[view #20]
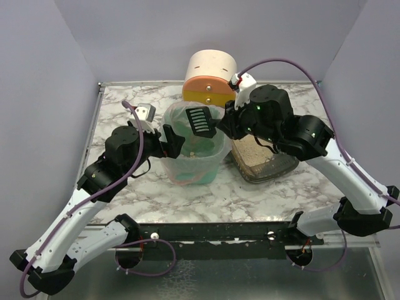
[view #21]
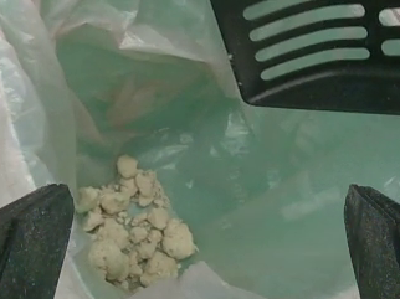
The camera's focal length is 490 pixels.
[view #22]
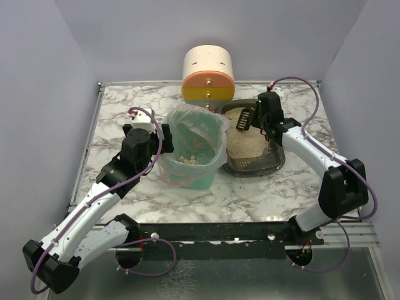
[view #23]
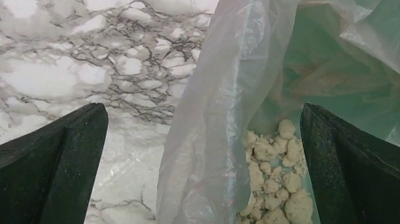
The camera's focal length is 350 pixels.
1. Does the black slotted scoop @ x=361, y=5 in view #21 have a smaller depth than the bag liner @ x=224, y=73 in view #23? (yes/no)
No
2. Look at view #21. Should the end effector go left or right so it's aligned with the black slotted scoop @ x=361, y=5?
Right
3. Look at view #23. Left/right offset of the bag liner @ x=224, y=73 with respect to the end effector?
Right 9 mm
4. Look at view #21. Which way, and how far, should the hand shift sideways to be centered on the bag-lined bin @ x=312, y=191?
Right 66 mm
